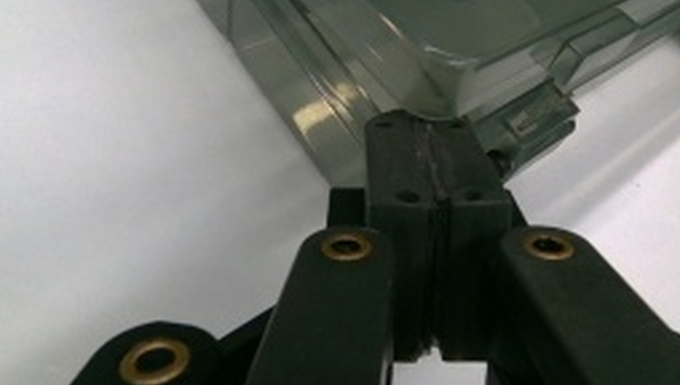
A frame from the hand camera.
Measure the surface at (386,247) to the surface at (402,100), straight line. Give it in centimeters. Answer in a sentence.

The direct distance between the surface at (386,247) and the surface at (402,100) works out to 3cm.

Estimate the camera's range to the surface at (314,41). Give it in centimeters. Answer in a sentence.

Relative to the camera, the surface at (314,41) sits at a depth of 11cm.

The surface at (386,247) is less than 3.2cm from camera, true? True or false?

False.

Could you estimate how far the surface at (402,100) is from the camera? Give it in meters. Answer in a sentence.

The depth of the surface at (402,100) is 0.10m.

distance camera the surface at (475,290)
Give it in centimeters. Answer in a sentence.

From the lens, the surface at (475,290) is about 8cm away.

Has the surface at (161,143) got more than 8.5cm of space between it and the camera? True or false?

True.

